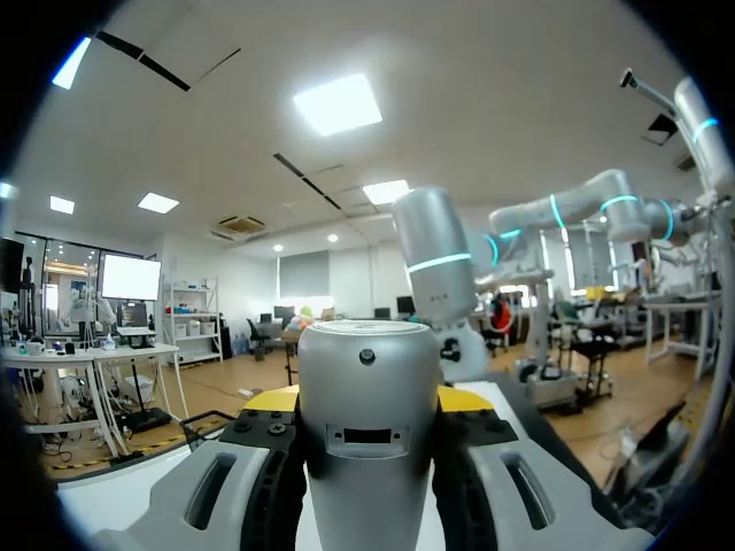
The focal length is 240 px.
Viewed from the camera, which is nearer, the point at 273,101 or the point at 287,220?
the point at 273,101

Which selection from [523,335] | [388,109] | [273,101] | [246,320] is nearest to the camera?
[273,101]

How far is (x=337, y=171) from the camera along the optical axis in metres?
2.711

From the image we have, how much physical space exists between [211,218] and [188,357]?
253.7 cm

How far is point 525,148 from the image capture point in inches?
81.92

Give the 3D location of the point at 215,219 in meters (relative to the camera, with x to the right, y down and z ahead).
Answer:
(-2.738, -1.116, 3.483)

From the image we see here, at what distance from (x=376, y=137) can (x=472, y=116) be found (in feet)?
3.210

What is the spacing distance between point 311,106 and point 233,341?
5034 mm

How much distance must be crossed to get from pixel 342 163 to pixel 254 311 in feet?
14.535

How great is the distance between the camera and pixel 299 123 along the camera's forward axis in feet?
5.841

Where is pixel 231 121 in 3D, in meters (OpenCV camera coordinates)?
(-1.251, -1.442, 1.517)

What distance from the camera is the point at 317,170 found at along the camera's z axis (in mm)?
2628

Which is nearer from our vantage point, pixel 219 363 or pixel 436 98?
pixel 436 98

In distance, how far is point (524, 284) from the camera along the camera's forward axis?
5.694ft

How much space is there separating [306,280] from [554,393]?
523.9 centimetres

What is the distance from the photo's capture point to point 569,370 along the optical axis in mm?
1545

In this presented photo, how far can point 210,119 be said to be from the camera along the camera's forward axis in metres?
1.413

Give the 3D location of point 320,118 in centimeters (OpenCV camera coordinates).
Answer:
(-43.7, -139.0, 167.0)

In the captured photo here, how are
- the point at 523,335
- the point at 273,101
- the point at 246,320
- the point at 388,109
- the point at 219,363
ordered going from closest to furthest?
the point at 273,101
the point at 388,109
the point at 219,363
the point at 523,335
the point at 246,320

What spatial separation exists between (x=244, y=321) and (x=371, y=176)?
443.0 cm

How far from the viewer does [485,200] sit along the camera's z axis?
3.582 metres

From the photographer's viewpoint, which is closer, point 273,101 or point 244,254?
point 273,101

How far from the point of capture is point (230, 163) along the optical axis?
2.131 m
